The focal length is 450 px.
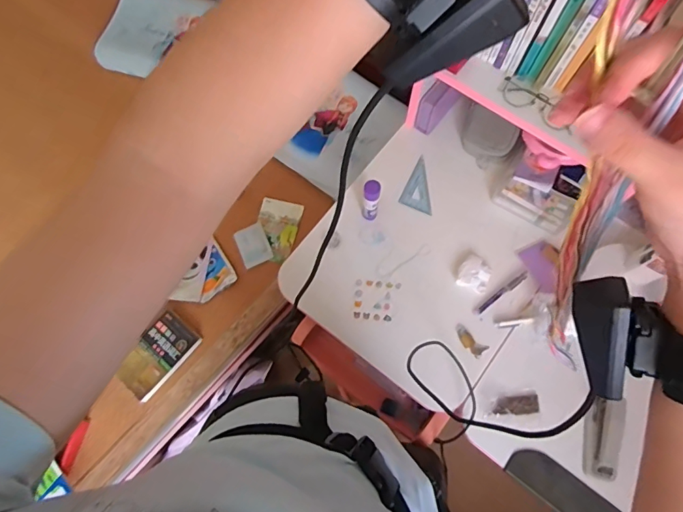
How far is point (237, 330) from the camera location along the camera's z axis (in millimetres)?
990

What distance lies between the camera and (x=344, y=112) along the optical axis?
1.090 meters

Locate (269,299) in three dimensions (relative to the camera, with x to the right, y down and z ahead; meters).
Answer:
(-0.157, 0.096, 0.994)

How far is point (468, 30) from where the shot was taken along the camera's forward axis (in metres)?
0.220

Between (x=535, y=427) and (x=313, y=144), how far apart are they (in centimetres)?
74.7

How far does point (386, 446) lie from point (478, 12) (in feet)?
1.282

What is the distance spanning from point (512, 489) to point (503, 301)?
1.533ft

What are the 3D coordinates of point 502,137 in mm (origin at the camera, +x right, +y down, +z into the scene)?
(311, -228, 878)

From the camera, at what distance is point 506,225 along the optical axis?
2.851 ft

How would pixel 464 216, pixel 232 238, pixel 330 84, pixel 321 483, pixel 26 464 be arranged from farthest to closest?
pixel 232 238, pixel 464 216, pixel 321 483, pixel 330 84, pixel 26 464

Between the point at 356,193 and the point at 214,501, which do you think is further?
the point at 356,193

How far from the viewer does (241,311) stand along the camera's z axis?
1.021 m

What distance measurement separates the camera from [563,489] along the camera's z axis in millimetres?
745

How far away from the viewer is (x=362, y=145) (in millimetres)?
1065

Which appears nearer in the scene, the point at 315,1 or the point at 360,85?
the point at 315,1

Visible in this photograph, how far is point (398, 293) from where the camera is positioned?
33.02 inches

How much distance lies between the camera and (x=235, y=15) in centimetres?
21.2

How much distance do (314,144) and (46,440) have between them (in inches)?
37.13

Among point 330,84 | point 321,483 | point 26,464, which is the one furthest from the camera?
point 321,483

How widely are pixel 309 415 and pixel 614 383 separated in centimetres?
28.5

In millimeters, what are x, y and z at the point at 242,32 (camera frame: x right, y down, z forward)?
(-47, -106, 215)

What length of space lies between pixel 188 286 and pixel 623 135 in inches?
37.53

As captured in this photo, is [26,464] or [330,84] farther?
[330,84]
